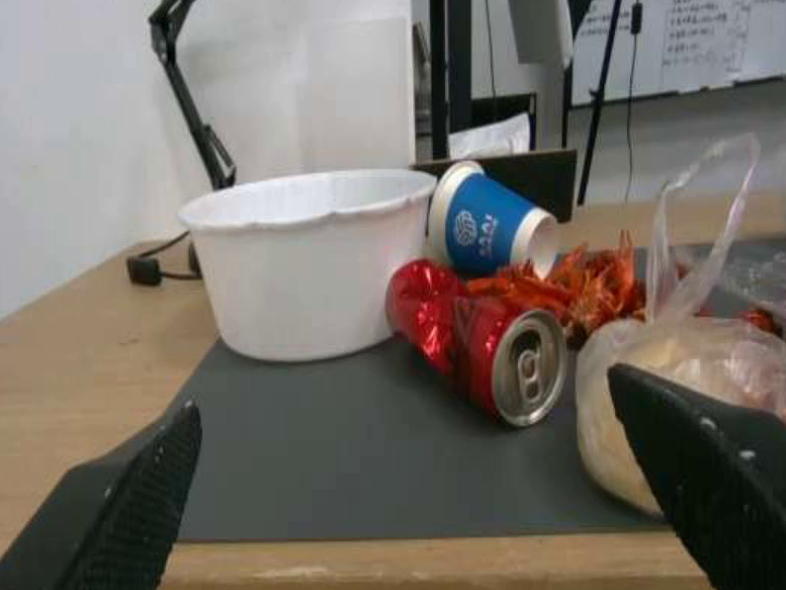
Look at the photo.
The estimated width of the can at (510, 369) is 0.063 meters.
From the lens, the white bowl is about 0.350 meters away.
